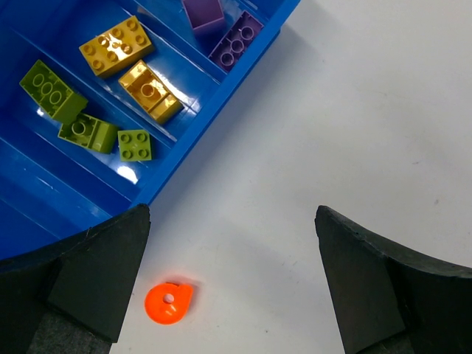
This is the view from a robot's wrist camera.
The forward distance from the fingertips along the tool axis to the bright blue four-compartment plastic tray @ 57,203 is ten centimetres.
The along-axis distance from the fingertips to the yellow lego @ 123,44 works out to nineteen centimetres.
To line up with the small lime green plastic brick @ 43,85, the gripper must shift left.
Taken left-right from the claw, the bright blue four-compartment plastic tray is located twenty centimetres to the left.
